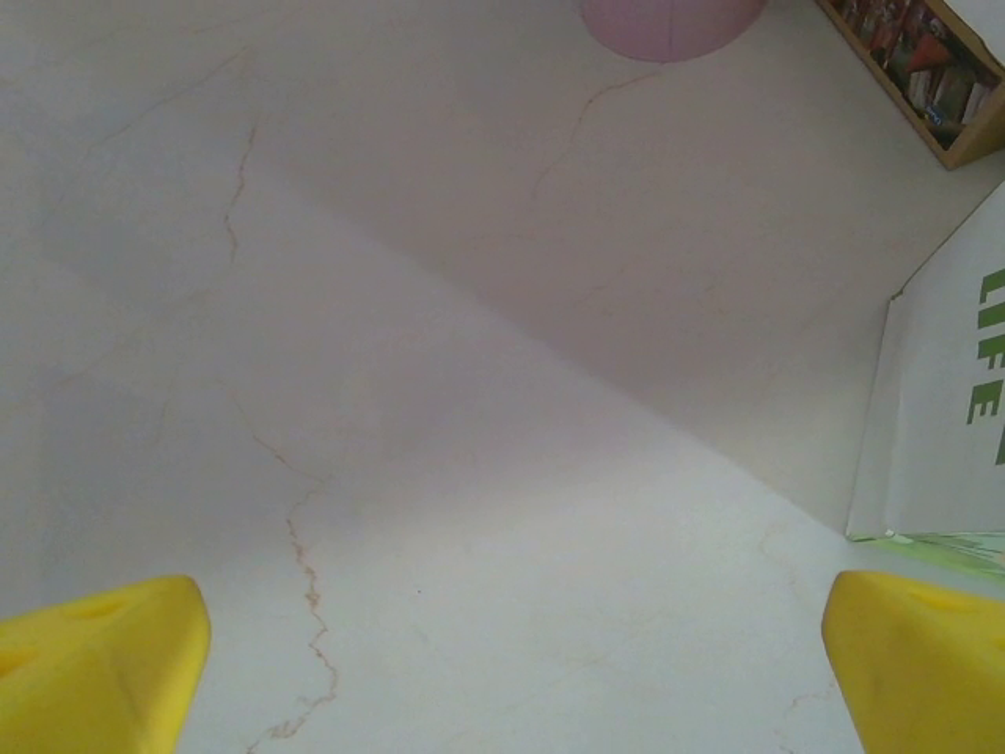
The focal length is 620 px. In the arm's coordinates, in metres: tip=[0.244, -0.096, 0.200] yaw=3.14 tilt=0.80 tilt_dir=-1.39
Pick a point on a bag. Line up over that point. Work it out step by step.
Bag: at (942, 409)
Spot straight below the gripper: (594, 594)
Error right in the image: about 0.114 m
Error up in the image: about 0.052 m
Image right, in the arm's axes = (cos(yaw), sin(yaw)) = (cos(3.14), sin(3.14)) = (-1.000, 0.002)
Image up, in the arm's axes = (-sin(yaw), cos(yaw)) = (-0.002, -1.000)
Move = error right * image right + error up * image up = 0.114 * (-1.000, 0.002) + 0.052 * (-0.002, -1.000) = (-0.114, -0.052) m
New position = tip + move = (0.244, -0.096) + (-0.114, -0.052) = (0.130, -0.148) m
Length of the move = sqrt((-0.114)^2 + (-0.052)^2) = 0.125 m
Lined up before moving (within 0.02 m)? 0.125 >= 0.02, so no
